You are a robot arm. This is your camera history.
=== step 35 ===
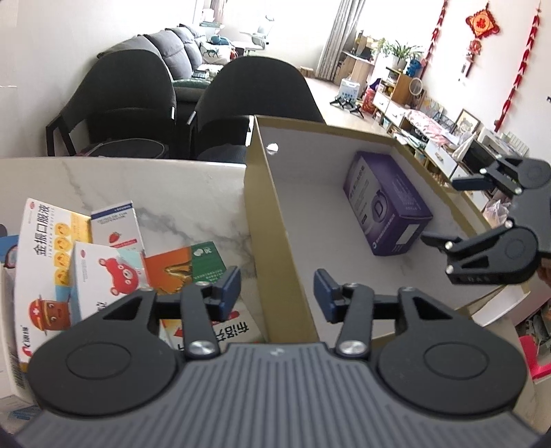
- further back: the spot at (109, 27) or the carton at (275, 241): spot at (109, 27)
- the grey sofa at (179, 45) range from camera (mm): 1605
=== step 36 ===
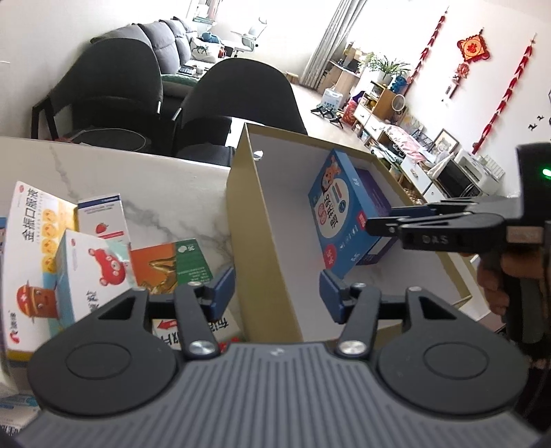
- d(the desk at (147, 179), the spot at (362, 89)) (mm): 3735
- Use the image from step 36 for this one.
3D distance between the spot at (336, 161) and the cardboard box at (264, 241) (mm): 219
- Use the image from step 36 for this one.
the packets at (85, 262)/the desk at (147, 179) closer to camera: packets
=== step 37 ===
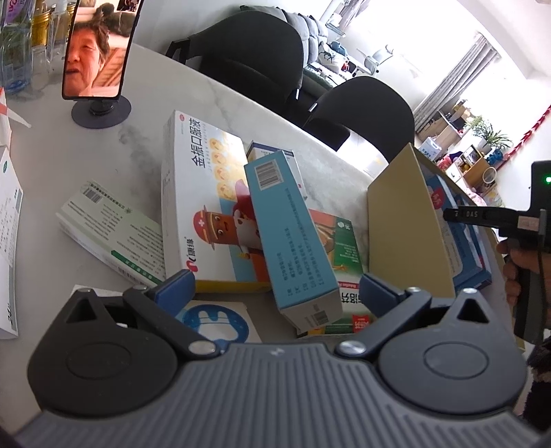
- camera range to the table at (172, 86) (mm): 361
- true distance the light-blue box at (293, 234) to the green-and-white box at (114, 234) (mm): 139
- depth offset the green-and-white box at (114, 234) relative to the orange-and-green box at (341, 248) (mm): -112
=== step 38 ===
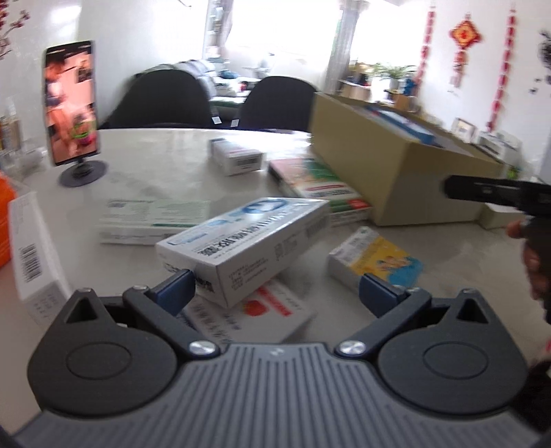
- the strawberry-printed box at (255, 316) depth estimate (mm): 152
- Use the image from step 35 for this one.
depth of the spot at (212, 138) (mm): 984
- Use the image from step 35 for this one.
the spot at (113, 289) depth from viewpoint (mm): 173
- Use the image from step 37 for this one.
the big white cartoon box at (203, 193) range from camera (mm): 211
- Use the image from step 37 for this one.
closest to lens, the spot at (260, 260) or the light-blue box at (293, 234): light-blue box at (293, 234)
